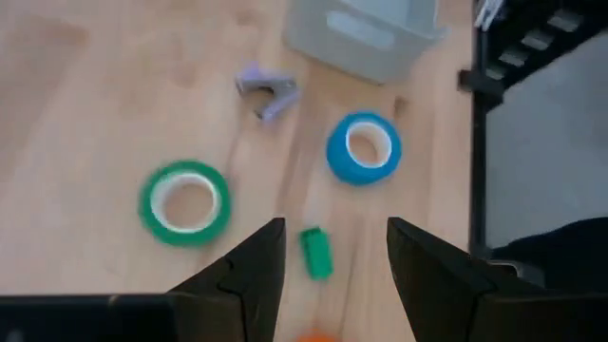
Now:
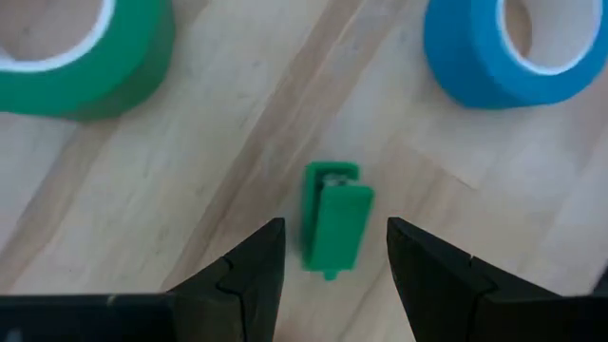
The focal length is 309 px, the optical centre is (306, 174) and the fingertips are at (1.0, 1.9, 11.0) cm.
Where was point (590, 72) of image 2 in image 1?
[397, 159]
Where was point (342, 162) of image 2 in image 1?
[312, 225]
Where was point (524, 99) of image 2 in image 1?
[374, 177]
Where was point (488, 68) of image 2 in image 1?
[354, 171]
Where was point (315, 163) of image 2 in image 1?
[302, 230]
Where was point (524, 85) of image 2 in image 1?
[372, 173]
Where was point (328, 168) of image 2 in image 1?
[307, 230]
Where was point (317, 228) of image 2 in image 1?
[310, 257]
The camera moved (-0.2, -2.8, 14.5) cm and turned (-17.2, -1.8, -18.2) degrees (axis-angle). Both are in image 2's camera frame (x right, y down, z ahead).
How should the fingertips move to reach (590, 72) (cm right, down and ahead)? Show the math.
Same point in image 1: (397, 159)
Lens distortion: small
Corrected for the turn = (397, 159) rotated by (17.2, 1.8, 18.2) degrees = (427, 96)
Disparity in x = 427 - 590 = -163 px
Pixels from centre = 427 - 306 = 121 px
Depth = (focal length * move right - pixels from centre * move ahead) / disparity = (309 * (-0.2) - 121 * 14.5) / (-163) = (-61.8 - 1754.5) / (-163) = -1816.3 / (-163) = 11.1 cm
Right of the camera = (x - centre x) * depth / focal length = (590 - 306) * 11.1 / 309 = 10.2 cm
Down from the camera = (y - centre y) * depth / focal length = (72 - 174) * 11.1 / 309 = -3.7 cm
From the fingertips = (right, down, depth) - fingertips = (10.2, -3.7, 11.1) - (1.0, 1.9, 11.0) = (9.2, -5.6, 0.1) cm
Between the fingers? no
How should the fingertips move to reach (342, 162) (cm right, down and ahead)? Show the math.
Same point in image 1: (312, 225)
Lens distortion: small
Corrected for the turn = (312, 225) rotated by (17.2, 1.8, 18.2) degrees = (320, 134)
Disparity in y = 134 - 162 = -28 px
Pixels from centre = 134 - 174 = -40 px
Depth = (focal length * move down - pixels from centre * move ahead) / disparity = (309 * (-2.8) - (-40) * 14.5) / (-28) = (-865.2 - (-580)) / (-28) = -285.2 / (-28) = 10.2 cm
Right of the camera = (x - centre x) * depth / focal length = (342 - 306) * 10.2 / 309 = 1.2 cm
Down from the camera = (y - centre y) * depth / focal length = (162 - 174) * 10.2 / 309 = -0.4 cm
From the fingertips = (right, down, depth) - fingertips = (1.2, -0.4, 10.2) - (1.0, 1.9, 11.0) = (0.2, -2.3, -0.8) cm
Between the fingers? no
